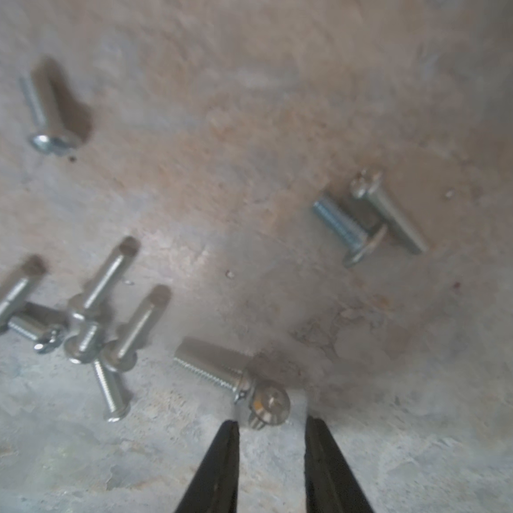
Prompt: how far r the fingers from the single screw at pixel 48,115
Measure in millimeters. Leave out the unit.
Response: 97

